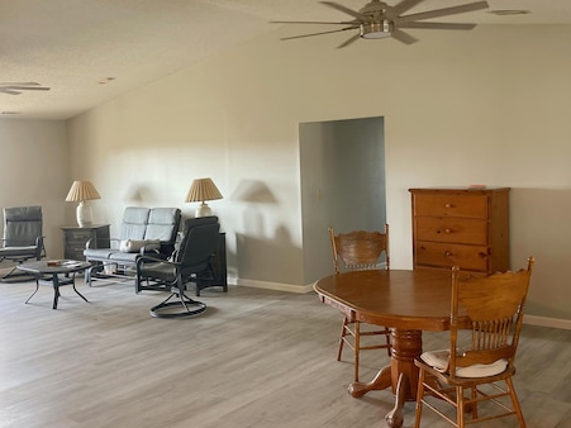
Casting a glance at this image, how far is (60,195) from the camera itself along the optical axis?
31.3ft

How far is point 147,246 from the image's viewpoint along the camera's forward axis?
23.6ft

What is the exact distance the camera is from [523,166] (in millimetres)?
5041

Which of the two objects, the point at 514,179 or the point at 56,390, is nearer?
the point at 56,390

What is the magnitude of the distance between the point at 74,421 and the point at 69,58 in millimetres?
4230

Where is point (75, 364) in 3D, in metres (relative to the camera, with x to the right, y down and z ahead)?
(-1.63, 1.16, 4.57)

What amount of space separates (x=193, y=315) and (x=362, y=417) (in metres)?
2.82

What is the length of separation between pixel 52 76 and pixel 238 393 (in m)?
4.82

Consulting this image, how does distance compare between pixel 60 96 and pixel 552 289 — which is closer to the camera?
pixel 552 289

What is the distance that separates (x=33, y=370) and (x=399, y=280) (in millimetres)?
2858

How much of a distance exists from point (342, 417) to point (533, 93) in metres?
3.30

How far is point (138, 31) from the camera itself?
591cm

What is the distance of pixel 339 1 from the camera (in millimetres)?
4301

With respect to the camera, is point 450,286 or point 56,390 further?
point 56,390

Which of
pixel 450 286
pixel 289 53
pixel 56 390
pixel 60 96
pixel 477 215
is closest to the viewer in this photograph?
pixel 450 286

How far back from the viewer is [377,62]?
5880 mm

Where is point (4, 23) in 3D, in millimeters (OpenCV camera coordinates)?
(-2512, -1709, 5153)

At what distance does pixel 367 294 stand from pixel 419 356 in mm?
470

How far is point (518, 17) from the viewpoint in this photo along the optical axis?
14.4 feet

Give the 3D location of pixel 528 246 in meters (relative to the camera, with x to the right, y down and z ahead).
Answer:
(2.19, 0.29, 5.07)

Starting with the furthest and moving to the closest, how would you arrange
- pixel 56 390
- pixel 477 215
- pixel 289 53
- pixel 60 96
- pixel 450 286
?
pixel 60 96 > pixel 289 53 > pixel 477 215 > pixel 56 390 > pixel 450 286

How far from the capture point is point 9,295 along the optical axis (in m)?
7.30

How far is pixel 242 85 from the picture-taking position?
6987 millimetres
